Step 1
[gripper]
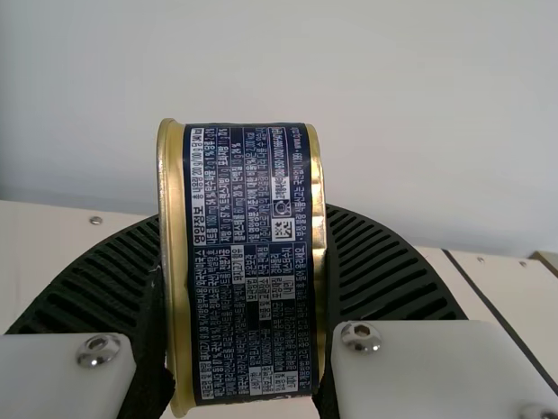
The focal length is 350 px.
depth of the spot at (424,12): 44.3 cm
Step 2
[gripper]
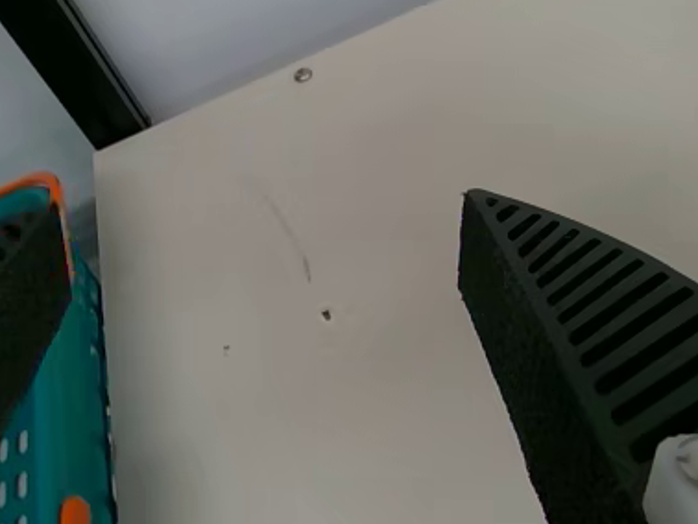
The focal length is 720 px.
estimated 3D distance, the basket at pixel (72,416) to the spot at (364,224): 18.5 cm
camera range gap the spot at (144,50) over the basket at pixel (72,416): 19.4 cm
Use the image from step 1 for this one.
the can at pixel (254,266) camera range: 10.0 cm
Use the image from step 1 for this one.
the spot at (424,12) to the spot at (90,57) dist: 40.6 cm
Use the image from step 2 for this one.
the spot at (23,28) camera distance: 44.3 cm
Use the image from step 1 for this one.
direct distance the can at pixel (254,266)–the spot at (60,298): 4.8 cm
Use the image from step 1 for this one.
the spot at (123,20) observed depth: 36.6 cm
